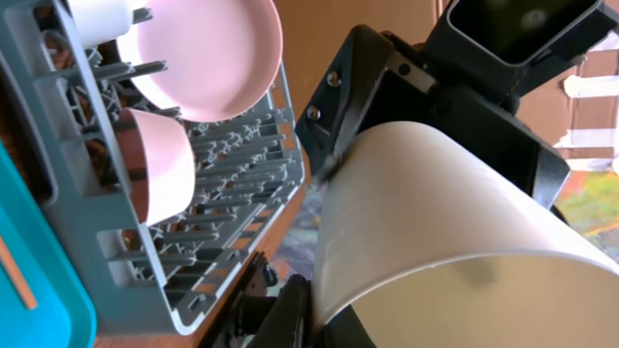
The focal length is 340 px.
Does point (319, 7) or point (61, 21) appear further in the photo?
point (319, 7)

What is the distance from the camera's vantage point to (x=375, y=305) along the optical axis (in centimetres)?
12.9

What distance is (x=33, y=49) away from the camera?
26.0 cm

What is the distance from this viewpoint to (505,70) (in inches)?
5.89

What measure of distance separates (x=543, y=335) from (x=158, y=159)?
27.8 centimetres

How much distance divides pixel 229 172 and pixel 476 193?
51.1 centimetres

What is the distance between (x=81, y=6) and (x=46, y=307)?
25.9cm

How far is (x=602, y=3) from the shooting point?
0.403ft

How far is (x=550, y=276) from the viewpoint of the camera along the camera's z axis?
10.1 cm

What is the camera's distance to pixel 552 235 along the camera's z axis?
0.069 metres

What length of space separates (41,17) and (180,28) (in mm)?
156

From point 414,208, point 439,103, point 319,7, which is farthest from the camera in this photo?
point 319,7

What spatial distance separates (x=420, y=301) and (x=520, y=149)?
3.48 inches

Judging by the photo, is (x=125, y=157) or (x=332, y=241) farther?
(x=125, y=157)

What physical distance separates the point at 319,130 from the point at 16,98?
0.911 ft

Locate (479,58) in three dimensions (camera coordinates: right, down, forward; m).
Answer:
(0.078, -0.053, 0.151)

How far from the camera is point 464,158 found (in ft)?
0.354

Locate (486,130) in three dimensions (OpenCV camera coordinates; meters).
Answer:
(0.085, -0.021, 0.159)

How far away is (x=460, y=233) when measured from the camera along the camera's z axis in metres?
0.072

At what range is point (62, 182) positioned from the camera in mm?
292

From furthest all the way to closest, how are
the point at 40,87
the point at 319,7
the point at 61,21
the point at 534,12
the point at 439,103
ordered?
the point at 319,7 → the point at 40,87 → the point at 61,21 → the point at 439,103 → the point at 534,12

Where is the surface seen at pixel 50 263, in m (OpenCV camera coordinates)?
(-0.234, 0.081, 0.302)

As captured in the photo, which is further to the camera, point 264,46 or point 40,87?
point 264,46
